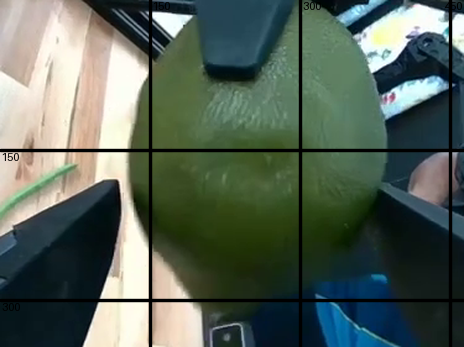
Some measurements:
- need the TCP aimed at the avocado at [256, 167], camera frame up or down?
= up
